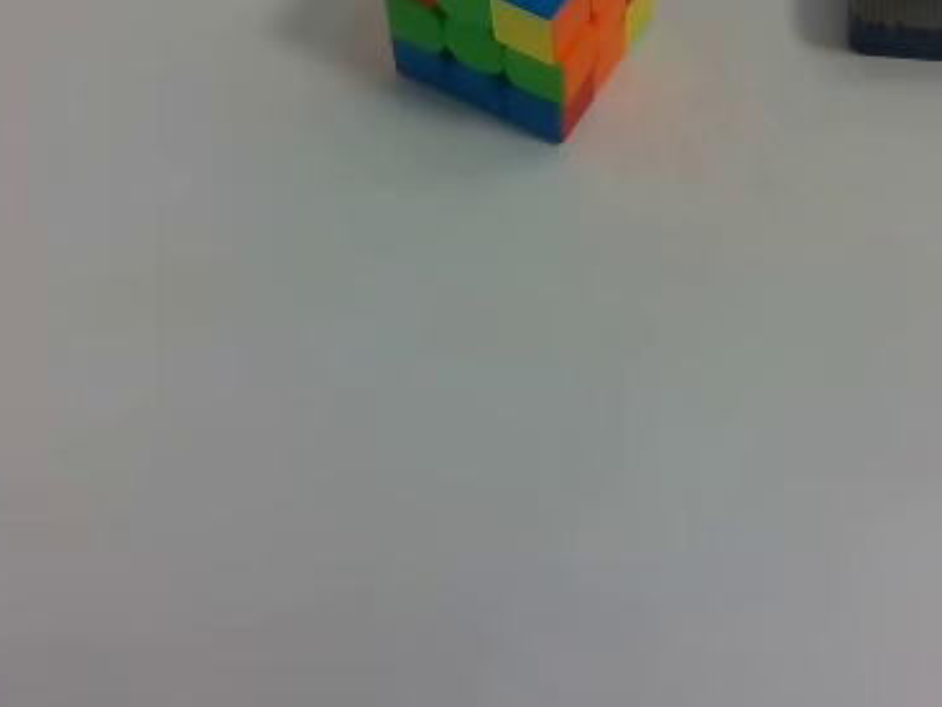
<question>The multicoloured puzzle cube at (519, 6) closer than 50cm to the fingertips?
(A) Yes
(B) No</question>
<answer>A</answer>
